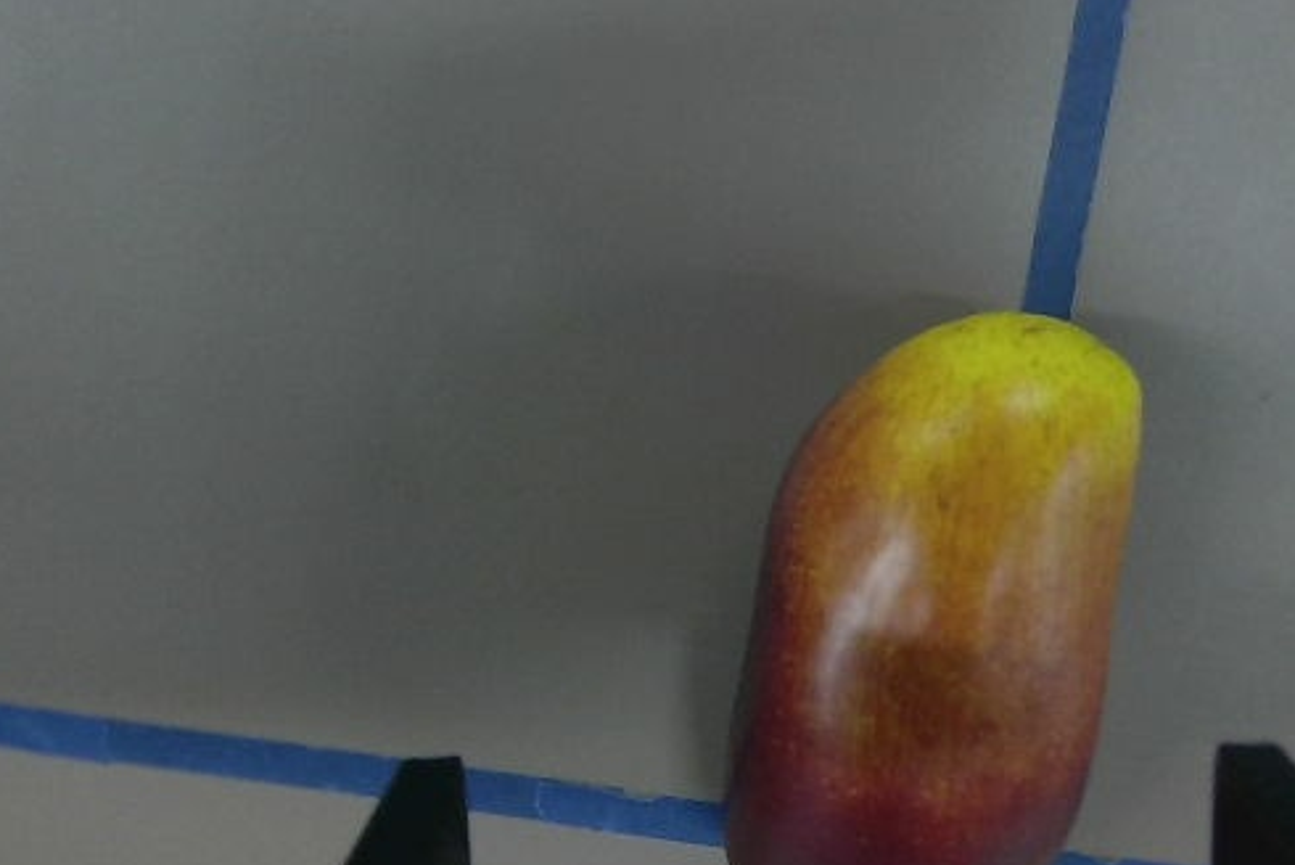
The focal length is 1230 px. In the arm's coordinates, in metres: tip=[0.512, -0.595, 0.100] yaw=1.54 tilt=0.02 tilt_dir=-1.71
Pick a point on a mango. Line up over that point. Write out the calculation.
Mango: pixel (915, 731)
Going straight down, the gripper lands at: (821, 669)
Error right in the image ≈ 0.015 m
Error up in the image ≈ -0.009 m
Image right, in the arm's axes = (cos(yaw), sin(yaw)) = (cos(1.54), sin(1.54)) = (0.031, 1.000)
Image up, in the arm's axes = (-sin(yaw), cos(yaw)) = (-1.000, 0.031)
Move = error right × image right + error up × image up = 0.015 × (0.031, 1.000) + (-0.009) × (-1.000, 0.031) = (0.009, 0.015) m
Goal = tip + move = (0.512, -0.595) + (0.009, 0.015) = (0.521, -0.580) m
Length of the move = √(0.009² + 0.015²) = 0.017 m
Lined up before moving (within 0.02 m)? 0.017 < 0.02, so yes
